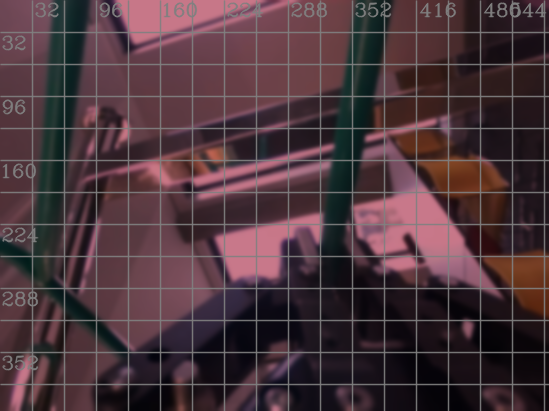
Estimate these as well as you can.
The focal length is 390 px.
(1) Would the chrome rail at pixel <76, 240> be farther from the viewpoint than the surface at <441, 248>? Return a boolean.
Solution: False
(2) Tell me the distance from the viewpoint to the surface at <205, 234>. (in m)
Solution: It's roughly 4.09 m from the lens.
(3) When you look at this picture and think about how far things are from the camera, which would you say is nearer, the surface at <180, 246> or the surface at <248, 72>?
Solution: The surface at <248, 72>, I think.
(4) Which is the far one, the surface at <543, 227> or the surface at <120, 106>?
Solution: It would be the surface at <543, 227>.
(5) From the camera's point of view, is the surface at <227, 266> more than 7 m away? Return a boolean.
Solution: False
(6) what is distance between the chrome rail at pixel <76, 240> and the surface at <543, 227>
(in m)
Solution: The distance is about 3.18 m.
